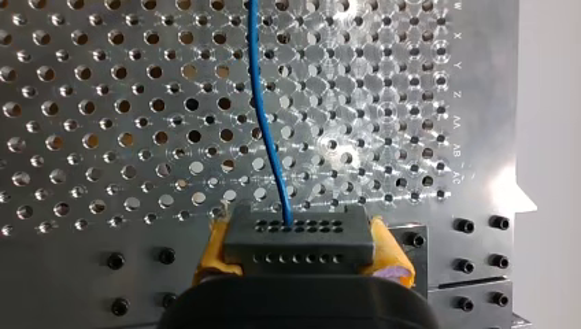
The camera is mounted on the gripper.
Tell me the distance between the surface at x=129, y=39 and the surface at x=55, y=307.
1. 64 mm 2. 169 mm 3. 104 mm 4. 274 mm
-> 2.
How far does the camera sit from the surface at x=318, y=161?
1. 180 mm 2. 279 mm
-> 2.
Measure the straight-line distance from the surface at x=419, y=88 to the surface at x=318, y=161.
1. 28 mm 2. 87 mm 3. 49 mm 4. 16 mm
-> 2.
